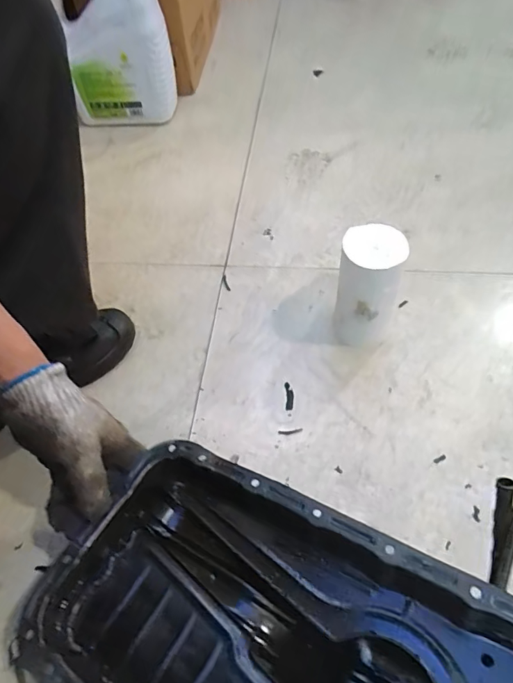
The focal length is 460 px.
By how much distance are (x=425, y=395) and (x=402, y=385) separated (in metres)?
0.030

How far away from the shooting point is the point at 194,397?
0.585m

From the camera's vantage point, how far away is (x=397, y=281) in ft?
1.748

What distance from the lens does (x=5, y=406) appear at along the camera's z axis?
15.11 inches

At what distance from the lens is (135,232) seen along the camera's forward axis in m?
0.794

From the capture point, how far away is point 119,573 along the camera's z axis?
402 millimetres

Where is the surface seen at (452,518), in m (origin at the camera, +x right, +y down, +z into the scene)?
(0.205, 0.186, 0.478)

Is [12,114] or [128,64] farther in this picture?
[128,64]

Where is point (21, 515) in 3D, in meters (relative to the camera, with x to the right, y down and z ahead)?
(-0.261, 0.194, 0.511)

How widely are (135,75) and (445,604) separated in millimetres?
942

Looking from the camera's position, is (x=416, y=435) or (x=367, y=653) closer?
(x=367, y=653)

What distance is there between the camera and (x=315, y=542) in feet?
1.216

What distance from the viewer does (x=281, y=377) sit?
23.08 inches

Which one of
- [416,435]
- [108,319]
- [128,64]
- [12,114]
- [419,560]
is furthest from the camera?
[128,64]

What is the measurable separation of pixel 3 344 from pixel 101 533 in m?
0.184

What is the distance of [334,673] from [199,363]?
367 mm

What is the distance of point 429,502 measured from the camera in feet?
1.605

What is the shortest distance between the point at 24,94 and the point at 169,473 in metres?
0.352

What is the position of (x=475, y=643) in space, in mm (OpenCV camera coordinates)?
(153, 211, 317)

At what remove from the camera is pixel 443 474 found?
0.505m

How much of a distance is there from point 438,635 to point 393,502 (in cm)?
17.0

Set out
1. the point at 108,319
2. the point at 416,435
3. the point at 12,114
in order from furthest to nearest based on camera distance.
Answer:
the point at 108,319, the point at 416,435, the point at 12,114

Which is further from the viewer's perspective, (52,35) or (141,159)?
(141,159)
